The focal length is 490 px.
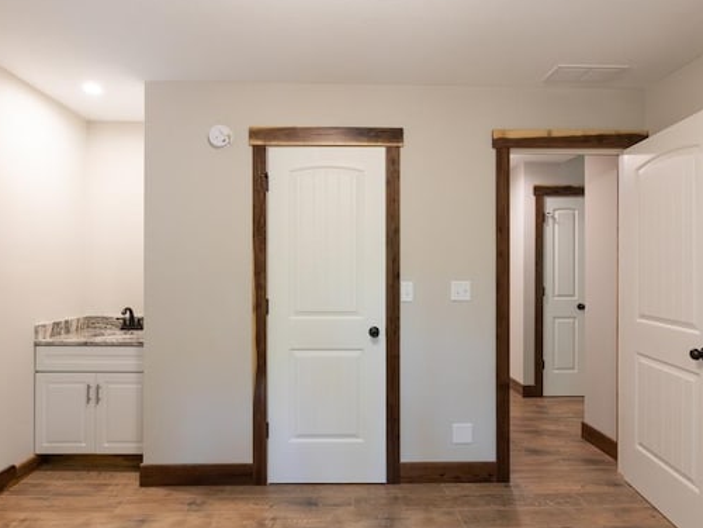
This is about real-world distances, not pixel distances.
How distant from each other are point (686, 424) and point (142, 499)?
2868 millimetres

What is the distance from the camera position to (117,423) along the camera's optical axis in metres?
3.15

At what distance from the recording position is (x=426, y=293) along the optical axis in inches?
118

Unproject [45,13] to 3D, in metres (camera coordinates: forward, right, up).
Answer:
(2.17, -1.36, 1.11)

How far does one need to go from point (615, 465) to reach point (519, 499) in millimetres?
928

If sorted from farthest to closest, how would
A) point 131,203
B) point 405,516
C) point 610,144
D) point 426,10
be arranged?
point 131,203, point 610,144, point 405,516, point 426,10

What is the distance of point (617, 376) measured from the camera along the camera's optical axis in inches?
128

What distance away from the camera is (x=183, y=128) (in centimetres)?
294

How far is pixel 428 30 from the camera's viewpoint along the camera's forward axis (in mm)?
2337

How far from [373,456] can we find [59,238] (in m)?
2.59

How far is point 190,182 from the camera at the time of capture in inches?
116

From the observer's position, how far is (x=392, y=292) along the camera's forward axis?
117 inches

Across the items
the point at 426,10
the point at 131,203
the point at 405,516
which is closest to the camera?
the point at 426,10

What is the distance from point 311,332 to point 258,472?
0.89 meters

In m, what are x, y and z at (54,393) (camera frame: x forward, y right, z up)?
(3.14, -1.92, -0.83)

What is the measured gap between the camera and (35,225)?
123 inches

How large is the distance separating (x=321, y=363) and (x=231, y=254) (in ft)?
2.82

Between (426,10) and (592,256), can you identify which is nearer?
(426,10)

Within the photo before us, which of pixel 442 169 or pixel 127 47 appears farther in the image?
pixel 442 169

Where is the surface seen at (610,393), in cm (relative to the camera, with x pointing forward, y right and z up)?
(348, 183, -91)

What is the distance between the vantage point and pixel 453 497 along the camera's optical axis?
9.19ft

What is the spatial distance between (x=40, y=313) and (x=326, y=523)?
2.28 m

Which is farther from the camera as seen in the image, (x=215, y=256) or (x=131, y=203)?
(x=131, y=203)
